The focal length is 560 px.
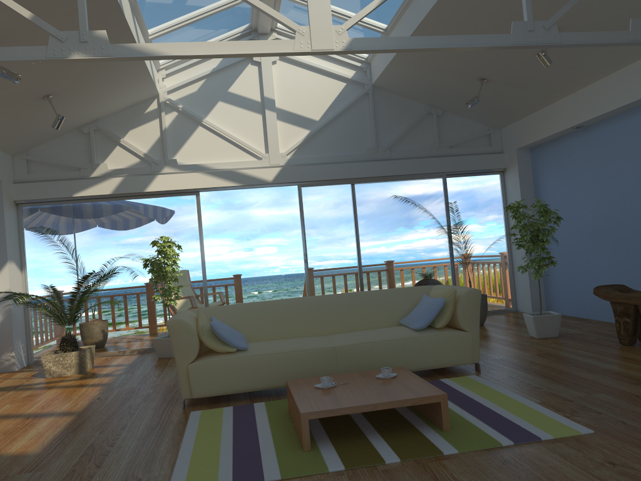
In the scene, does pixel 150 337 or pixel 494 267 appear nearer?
pixel 150 337

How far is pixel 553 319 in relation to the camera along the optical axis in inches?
215

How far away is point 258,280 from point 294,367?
976 centimetres

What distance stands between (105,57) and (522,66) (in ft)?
14.4

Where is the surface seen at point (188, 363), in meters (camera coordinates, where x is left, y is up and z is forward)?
(0.96, -0.89, 4.02)

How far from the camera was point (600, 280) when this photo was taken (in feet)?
20.5

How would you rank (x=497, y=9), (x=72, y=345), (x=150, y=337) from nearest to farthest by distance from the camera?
(x=497, y=9) → (x=72, y=345) → (x=150, y=337)

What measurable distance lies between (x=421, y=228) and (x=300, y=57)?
2.81 meters

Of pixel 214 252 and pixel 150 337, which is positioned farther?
pixel 214 252

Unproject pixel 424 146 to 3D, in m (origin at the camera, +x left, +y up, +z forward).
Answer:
(-1.44, 1.30, 7.65)

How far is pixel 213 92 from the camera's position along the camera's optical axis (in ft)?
23.7

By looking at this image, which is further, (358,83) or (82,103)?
(358,83)

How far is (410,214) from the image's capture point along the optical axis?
24.8 feet

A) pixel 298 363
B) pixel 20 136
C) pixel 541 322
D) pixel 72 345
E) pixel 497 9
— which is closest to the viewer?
pixel 298 363

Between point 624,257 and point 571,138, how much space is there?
157 cm

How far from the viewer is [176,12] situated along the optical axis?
5935 mm

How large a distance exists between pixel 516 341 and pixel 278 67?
4.54 m

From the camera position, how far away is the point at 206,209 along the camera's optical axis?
44.5 feet

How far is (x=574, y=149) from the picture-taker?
6.50 m

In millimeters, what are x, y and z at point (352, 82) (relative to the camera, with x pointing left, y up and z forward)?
(-437, 2143, 7525)

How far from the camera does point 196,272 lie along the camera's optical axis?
7124mm

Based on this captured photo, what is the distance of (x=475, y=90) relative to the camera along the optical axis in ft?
22.2

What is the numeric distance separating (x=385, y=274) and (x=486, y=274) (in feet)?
4.80
